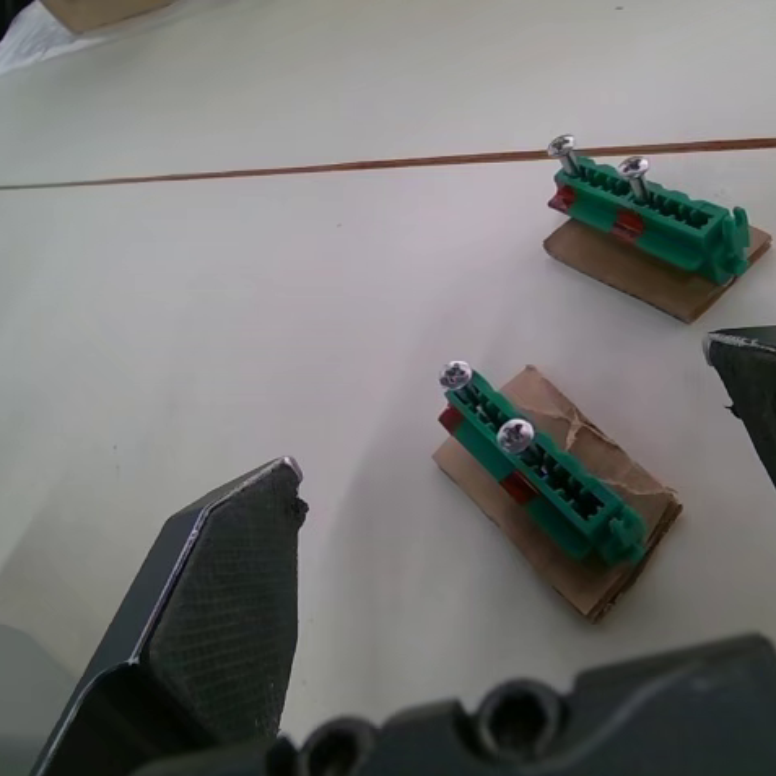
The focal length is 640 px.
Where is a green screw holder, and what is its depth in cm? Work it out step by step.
Location: (568, 503)
Endpoints: (444, 390), (633, 560)
Size in the image = √((633 − 444)² + (560 − 390)²) = 254 px
True size ≈ 4.7 cm
Distance from the camera = focal length × true size ÷ size in the image = 640 × 4.7 ÷ 254 = 11.8 cm
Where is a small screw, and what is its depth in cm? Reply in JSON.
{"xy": [514, 438], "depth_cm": 11.5}
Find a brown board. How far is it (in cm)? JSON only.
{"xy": [589, 584], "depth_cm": 11.6}
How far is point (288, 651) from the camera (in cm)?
8.6
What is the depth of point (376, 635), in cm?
13.2
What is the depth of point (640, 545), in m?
0.11
